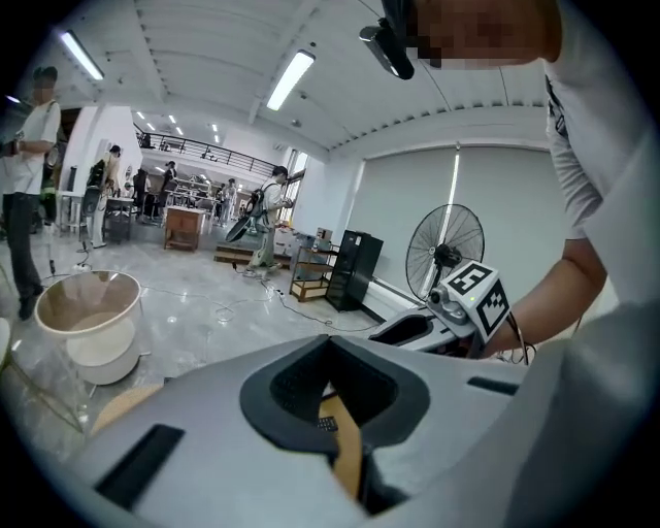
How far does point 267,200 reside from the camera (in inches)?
75.69

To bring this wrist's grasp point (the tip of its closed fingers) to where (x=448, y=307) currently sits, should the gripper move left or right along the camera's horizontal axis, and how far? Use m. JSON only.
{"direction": "right", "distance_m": 0.147}

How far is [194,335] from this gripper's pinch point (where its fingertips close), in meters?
1.36

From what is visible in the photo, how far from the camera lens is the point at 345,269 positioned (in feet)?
6.60

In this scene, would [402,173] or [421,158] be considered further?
[402,173]

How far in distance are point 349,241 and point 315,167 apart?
318.4 centimetres

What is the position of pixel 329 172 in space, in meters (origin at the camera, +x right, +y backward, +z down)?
(0.053, -3.458, -2.036)

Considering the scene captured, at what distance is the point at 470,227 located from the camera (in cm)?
89.7

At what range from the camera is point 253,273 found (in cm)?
237.5

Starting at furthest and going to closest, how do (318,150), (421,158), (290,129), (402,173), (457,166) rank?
(318,150) > (290,129) > (402,173) > (421,158) > (457,166)

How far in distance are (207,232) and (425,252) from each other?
12.853ft

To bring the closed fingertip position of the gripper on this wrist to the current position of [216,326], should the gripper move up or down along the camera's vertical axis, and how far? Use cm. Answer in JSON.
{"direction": "down", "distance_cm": 51.7}

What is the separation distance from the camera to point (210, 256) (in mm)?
2529

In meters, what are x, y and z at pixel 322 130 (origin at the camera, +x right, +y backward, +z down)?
(-0.100, -2.625, -2.569)

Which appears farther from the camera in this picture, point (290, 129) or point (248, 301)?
point (290, 129)

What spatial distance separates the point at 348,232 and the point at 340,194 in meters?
1.35

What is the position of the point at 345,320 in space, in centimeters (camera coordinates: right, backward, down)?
(23.0, -183.2, 77.4)

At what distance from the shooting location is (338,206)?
303.6 centimetres

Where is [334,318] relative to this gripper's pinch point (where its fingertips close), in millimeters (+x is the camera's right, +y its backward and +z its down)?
(81, -1703, 684)

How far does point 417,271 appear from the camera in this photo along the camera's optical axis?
122.0cm

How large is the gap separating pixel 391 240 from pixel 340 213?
1.17 m

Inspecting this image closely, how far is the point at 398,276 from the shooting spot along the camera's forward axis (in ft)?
6.79

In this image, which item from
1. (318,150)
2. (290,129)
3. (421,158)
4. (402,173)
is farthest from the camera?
(318,150)

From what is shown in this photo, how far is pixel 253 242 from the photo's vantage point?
333.4cm

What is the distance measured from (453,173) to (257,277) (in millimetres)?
3142

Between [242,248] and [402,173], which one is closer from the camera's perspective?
[402,173]

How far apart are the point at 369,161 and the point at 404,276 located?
2.30 m
